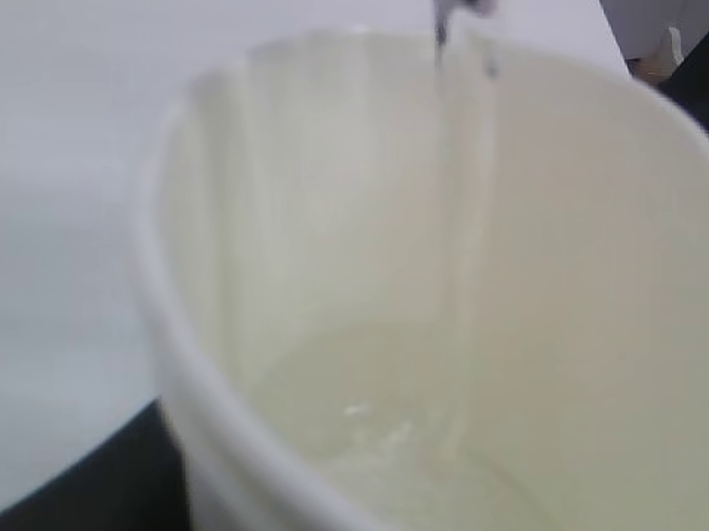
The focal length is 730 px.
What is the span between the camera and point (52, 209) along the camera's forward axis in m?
0.28

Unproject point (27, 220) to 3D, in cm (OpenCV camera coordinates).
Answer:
(-12.2, -1.7, 28.0)

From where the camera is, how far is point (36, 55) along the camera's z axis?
363 millimetres

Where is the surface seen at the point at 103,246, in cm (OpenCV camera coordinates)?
(-9.2, -0.7, 27.3)

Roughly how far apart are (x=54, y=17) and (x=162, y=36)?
5.9 cm

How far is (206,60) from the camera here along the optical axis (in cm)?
37.7

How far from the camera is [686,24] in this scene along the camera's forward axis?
1.28 metres

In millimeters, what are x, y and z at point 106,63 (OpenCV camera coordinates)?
(-124, -101, 365)

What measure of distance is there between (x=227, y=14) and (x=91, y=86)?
10.4 cm

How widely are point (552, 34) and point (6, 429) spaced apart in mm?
364

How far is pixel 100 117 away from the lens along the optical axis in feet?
1.08

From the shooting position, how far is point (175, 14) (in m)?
0.41

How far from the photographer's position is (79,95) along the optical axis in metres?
0.34

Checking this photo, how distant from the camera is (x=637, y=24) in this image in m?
1.28

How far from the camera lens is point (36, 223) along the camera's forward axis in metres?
0.28

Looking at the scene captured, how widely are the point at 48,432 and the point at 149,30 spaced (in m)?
0.25
